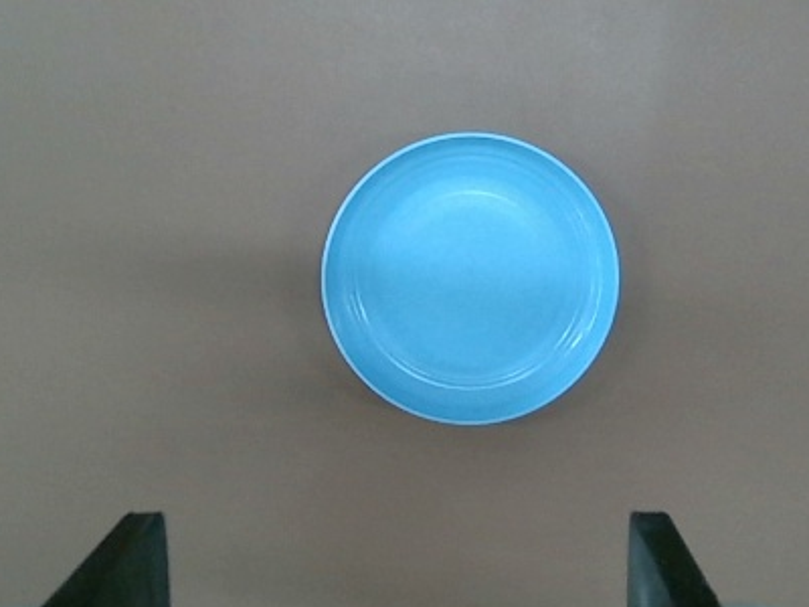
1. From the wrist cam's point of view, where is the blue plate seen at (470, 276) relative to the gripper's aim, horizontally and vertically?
Right: 0.9 inches, then up: 0.0 inches
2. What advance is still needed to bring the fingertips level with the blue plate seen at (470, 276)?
About 14.8 inches
